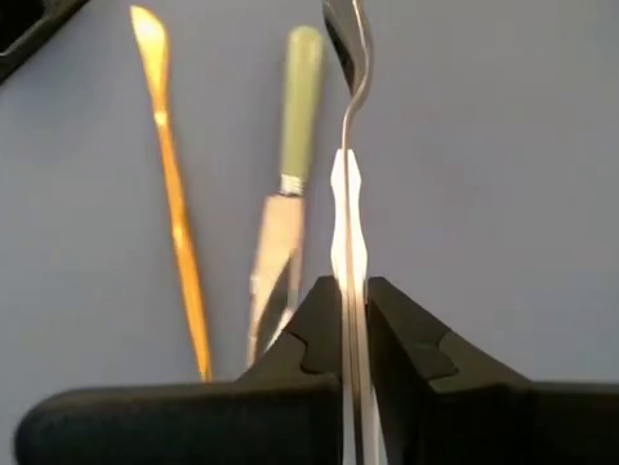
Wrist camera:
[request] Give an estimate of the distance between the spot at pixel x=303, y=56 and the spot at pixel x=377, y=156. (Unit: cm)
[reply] 7.1 cm
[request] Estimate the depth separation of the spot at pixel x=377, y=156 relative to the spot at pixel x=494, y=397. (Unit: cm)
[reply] 18.8 cm
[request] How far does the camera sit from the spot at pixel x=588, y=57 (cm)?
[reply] 27.2 cm
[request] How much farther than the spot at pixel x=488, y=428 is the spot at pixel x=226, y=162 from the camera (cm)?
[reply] 17.8 cm
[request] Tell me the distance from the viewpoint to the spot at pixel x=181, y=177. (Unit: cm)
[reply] 21.6 cm
